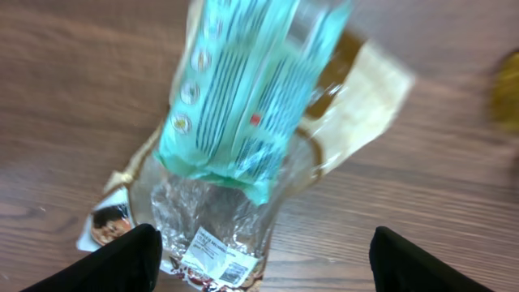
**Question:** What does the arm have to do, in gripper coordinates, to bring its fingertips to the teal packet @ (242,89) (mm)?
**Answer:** The gripper should go 9 millimetres to the left, 37 millimetres up and 71 millimetres forward.

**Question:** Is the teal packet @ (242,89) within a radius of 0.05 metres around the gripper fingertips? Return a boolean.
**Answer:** false

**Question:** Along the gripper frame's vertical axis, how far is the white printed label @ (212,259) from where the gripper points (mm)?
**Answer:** Move the gripper 86 millimetres down.

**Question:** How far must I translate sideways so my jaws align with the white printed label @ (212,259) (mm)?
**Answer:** About 34 millimetres to the left.

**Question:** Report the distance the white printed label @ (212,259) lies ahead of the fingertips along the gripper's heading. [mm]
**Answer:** 64 millimetres forward.

